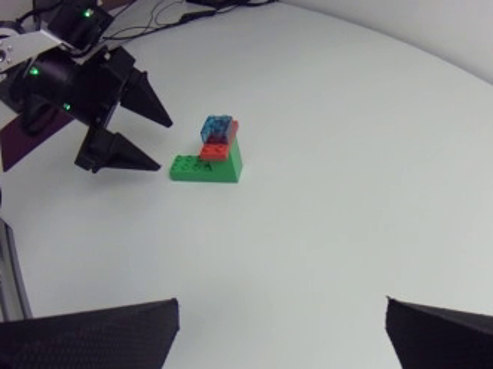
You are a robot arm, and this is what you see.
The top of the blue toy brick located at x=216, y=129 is 7.9 centimetres above the tabletop.
